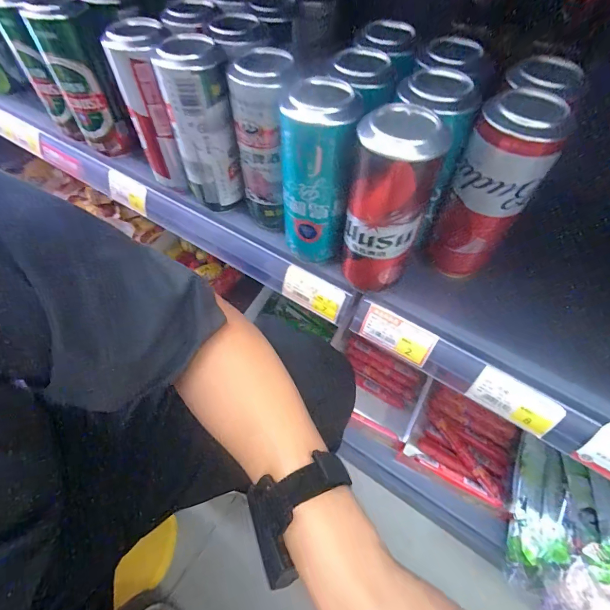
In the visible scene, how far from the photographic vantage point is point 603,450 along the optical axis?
11.74 inches

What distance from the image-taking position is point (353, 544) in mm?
217

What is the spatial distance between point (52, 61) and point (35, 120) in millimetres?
192

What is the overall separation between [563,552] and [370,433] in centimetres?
30.6

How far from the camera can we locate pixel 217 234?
0.434 m

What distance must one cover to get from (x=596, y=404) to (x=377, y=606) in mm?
248

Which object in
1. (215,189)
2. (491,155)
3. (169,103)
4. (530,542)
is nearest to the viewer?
(491,155)

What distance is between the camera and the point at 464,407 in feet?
2.161

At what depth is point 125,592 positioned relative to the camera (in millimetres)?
636

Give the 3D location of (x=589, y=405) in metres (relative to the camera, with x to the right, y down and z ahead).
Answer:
(0.243, 0.085, 0.300)

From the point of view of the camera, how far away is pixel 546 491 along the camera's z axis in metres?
0.536

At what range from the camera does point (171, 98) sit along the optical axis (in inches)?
12.31

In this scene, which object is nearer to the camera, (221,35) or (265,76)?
(265,76)

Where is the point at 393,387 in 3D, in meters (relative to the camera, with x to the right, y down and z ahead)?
(0.179, 0.167, 0.710)

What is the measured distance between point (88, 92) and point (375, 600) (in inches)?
21.93

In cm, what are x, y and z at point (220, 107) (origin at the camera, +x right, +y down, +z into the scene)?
(-7.7, -18.1, 32.1)

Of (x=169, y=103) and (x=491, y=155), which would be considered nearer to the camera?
(x=491, y=155)

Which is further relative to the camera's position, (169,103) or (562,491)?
(562,491)

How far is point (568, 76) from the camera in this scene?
27.6 cm

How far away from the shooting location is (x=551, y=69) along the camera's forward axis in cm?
28.4

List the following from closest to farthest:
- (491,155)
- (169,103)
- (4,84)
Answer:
1. (491,155)
2. (169,103)
3. (4,84)

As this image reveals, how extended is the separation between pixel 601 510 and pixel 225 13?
0.747m

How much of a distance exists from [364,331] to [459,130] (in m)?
0.200
